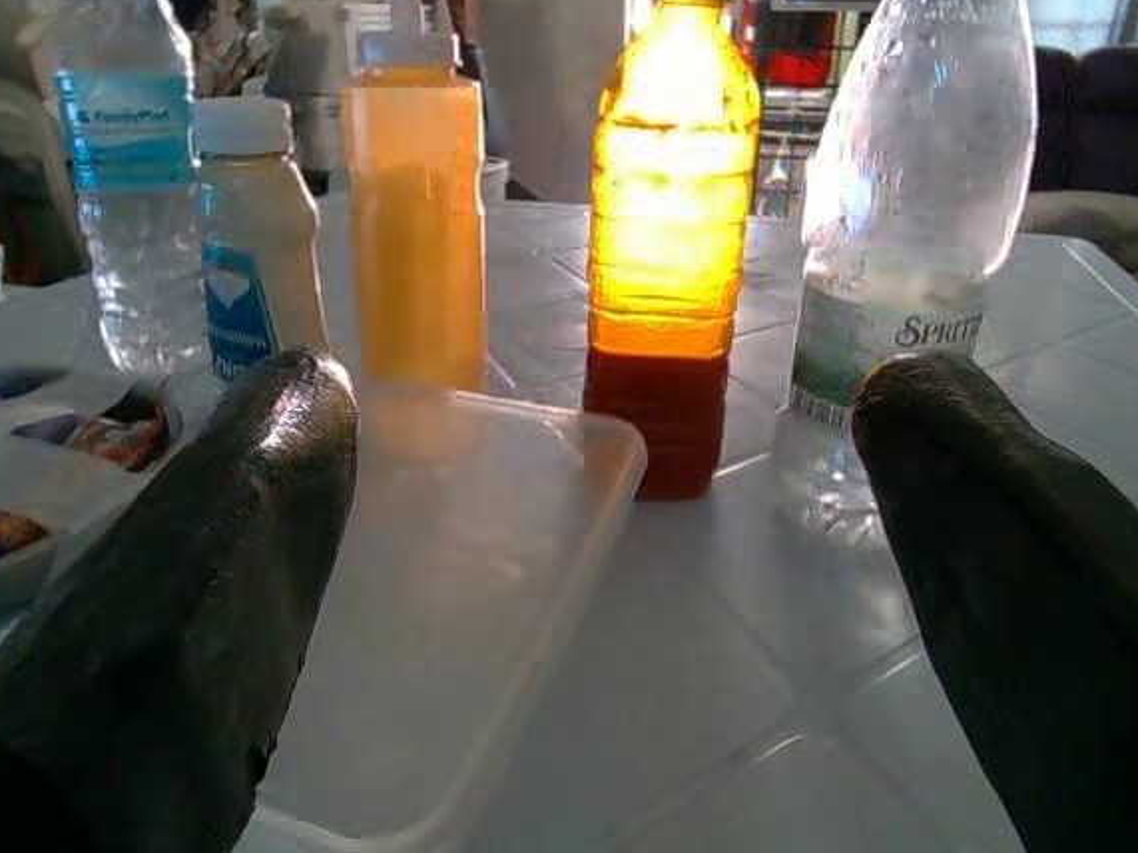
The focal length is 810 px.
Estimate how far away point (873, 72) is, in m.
0.263
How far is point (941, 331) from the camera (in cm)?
27.2
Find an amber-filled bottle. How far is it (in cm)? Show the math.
Pixel: (666, 218)
Edges: (591, 209), (746, 224)
Size in the image = √((746 − 591)² + (224 − 209)²) = 156 px
True size ≈ 5.8 cm
Distance from the camera = focal length × true size / size in the image = 810 × 5.8 / 156 = 30.1 cm
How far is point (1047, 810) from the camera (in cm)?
6.7
